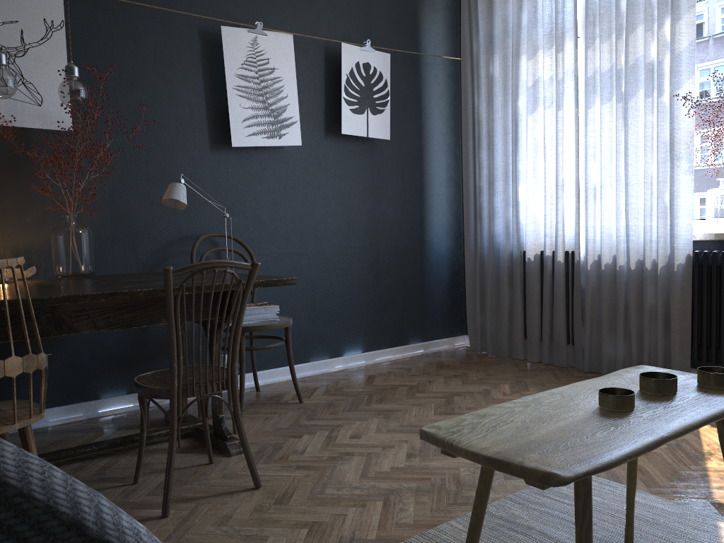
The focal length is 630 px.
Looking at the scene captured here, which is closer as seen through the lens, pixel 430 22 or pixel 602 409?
pixel 602 409

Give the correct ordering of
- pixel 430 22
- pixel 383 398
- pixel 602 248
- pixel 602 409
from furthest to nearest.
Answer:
pixel 430 22
pixel 602 248
pixel 383 398
pixel 602 409

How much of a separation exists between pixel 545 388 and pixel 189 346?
78.8 inches

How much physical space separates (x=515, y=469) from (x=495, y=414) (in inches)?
9.8

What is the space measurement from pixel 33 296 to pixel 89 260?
985 millimetres

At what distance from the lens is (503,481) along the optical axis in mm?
2210

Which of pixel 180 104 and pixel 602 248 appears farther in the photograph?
pixel 602 248

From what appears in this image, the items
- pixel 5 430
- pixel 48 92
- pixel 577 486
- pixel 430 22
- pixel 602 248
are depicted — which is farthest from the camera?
pixel 430 22

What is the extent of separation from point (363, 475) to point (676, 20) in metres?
2.80

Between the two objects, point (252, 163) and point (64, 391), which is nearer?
point (64, 391)

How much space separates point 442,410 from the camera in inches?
123

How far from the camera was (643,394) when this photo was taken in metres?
1.26

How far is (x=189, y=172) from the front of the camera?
11.4 ft

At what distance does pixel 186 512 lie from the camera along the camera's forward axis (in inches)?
80.4

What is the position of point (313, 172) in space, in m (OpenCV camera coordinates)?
(-0.31, -0.69, 3.98)

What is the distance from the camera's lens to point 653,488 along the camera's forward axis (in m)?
2.11

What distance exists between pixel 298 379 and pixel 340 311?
55 centimetres

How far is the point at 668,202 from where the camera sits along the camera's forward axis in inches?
134

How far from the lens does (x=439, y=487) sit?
218 centimetres

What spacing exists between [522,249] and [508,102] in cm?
100

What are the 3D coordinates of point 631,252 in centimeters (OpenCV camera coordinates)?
(152, -17, 354)

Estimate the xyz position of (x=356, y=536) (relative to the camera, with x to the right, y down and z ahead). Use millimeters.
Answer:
(-16, 749, 1839)

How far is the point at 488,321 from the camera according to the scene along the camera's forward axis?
14.6 feet
